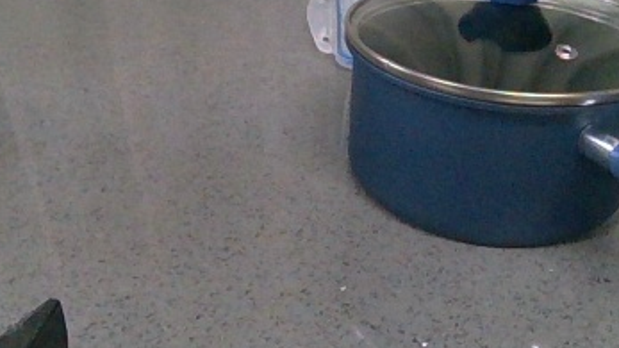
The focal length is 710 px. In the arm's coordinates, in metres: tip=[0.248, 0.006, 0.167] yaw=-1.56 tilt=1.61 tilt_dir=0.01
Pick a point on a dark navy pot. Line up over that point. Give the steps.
Dark navy pot: pixel (500, 115)
Spot straight below the gripper: below the image
Error right in the image ≈ 0.086 m
Error up in the image ≈ 0.217 m
Image right, in the arm's axes = (cos(yaw), sin(yaw)) = (cos(-1.56), sin(-1.56)) = (0.011, -1.000)
Image up, in the arm's axes = (-sin(yaw), cos(yaw)) = (1.000, 0.011)
Move = error right · image right + error up · image up = 0.086 · (0.011, -1.000) + 0.217 · (1.000, 0.011) = (0.218, -0.084) m
New position = tip + move = (0.248, 0.006) + (0.218, -0.084) = (0.466, -0.078) m
Distance to move = √(0.218² + (-0.084)²) = 0.234 m
Lined up to begin with (within 0.02 m)? 0.234 ≥ 0.02, so no
